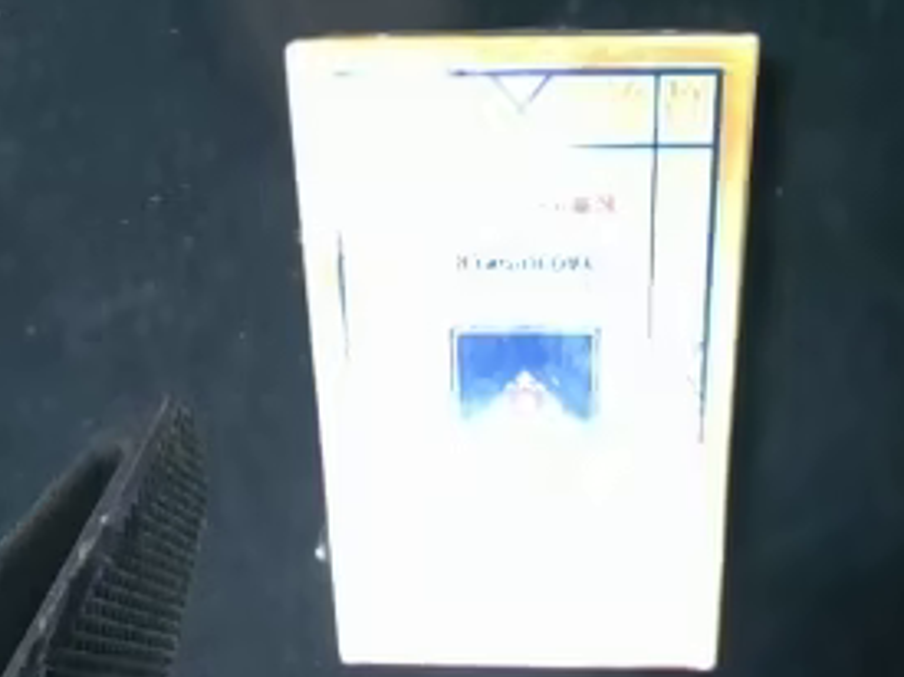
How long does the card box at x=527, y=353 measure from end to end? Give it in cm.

It measures roughly 9cm.

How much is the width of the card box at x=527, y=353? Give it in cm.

I'd say 6cm.

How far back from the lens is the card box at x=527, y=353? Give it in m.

The depth is 0.15m.

